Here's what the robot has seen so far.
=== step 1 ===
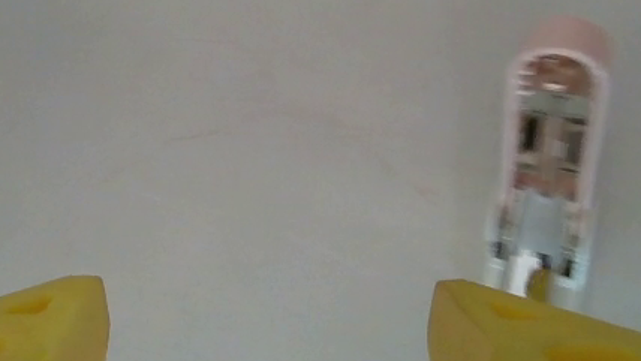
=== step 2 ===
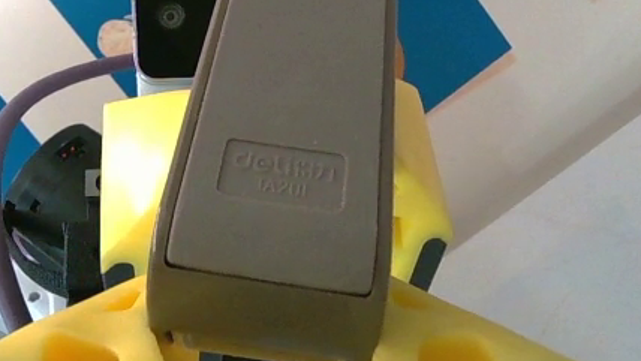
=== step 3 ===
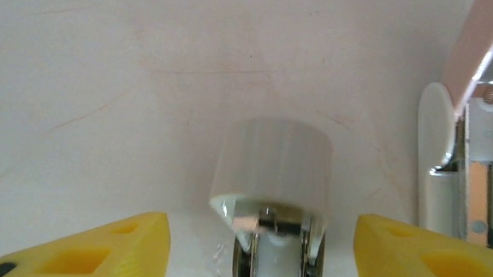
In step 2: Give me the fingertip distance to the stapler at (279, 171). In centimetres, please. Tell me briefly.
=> Around 3.0cm, I'd say.
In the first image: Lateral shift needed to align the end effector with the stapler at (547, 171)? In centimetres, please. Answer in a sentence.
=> I'd say 8.0cm to the right.
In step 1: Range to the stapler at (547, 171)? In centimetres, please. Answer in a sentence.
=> It's roughly 16.8cm from the lens.
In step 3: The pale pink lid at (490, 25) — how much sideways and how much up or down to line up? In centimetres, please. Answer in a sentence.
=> You'd go 5.0cm to the right and 5.6cm up.
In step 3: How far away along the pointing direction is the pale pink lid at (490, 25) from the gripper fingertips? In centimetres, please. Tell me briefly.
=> About 0.5cm, forward only.
